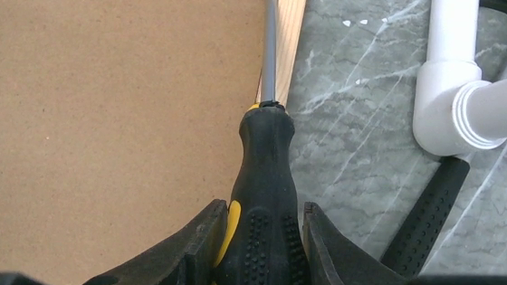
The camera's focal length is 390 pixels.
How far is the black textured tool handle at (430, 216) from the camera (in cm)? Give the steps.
Real size ≈ 1.8 cm
Edge pixels: (413, 206), (443, 224)
Size in the image = √((443 − 413)² + (224 − 206)²) = 35 px
Distance from the camera = focal length × real size / size in the image = 390 × 1.8 / 35 = 20.1 cm
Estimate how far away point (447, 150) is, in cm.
20.5
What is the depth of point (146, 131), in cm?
19.4
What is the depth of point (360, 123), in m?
0.225
